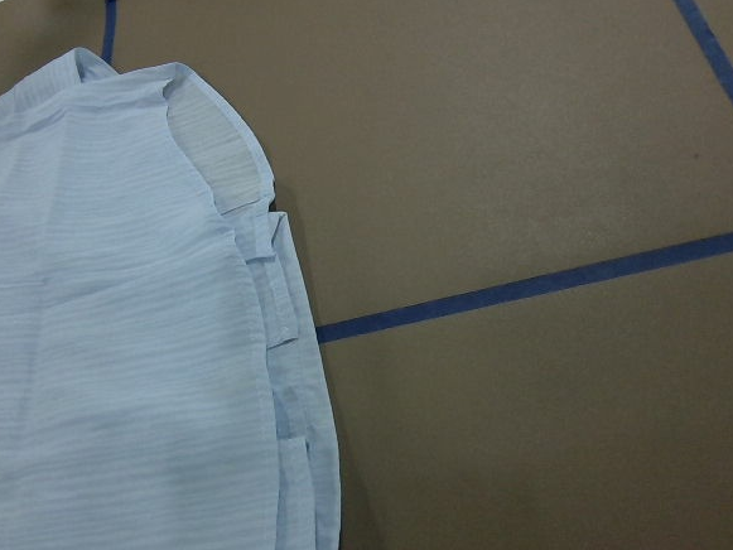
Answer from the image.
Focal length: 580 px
Q1. Has the spot at pixel (x=178, y=442) got more than 0.2 m of space between it and the camera? Reply YES or NO.
A1. YES

Q2. Say the depth of the spot at pixel (x=81, y=139). Measure in metres. Reply in plain English.
A2. The picture puts the spot at pixel (x=81, y=139) at a depth of 0.432 m.

Q3. depth from camera for the spot at pixel (x=309, y=546)
Measure in metres. Reply in plain English.
A3. From where the picture was taken, the spot at pixel (x=309, y=546) is about 0.263 m away.

Q4. What's the as-the-crow-flies distance from the spot at pixel (x=81, y=139) to the spot at pixel (x=309, y=546) in metres? Reply in plain English.
A4. The distance from the spot at pixel (x=81, y=139) to the spot at pixel (x=309, y=546) is 0.337 m.

Q5. Guess how far the spot at pixel (x=302, y=136) is from the lens. Measure in metres. Reply in plain English.
A5. Looking through the camera, the spot at pixel (x=302, y=136) is about 0.381 m away.

